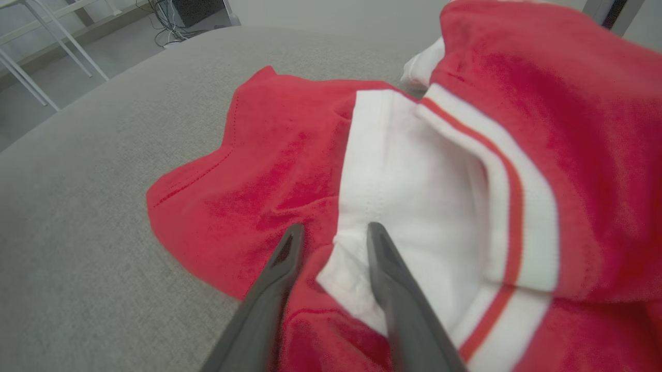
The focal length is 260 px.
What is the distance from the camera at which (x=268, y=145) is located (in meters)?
0.15

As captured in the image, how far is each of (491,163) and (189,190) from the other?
0.15 meters

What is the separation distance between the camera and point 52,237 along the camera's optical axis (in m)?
0.17

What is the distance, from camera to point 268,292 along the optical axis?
7.7cm

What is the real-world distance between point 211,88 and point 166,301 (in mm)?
218

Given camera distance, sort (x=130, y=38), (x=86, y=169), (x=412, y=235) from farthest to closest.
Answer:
(x=130, y=38), (x=86, y=169), (x=412, y=235)

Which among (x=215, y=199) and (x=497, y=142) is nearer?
(x=497, y=142)

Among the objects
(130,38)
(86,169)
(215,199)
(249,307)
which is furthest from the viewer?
(130,38)

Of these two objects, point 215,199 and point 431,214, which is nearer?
point 431,214

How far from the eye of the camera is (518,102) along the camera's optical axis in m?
0.09

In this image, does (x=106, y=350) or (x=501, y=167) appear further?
(x=106, y=350)

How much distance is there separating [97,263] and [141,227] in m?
0.03

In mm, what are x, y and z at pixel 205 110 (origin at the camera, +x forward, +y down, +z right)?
(229, -87, -112)

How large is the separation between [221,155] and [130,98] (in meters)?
0.21

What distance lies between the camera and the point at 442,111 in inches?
3.81

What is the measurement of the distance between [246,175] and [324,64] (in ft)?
0.57

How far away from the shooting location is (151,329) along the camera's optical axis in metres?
0.12

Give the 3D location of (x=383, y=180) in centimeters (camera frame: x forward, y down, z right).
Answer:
(11.0, -1.2, 2.3)

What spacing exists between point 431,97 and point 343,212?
58 mm

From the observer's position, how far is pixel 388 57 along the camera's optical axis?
0.820 ft

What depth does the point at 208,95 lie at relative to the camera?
0.25 m

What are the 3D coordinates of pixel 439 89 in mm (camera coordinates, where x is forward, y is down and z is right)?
(101, -47, 44)

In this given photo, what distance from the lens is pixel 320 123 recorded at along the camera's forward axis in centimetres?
14.2
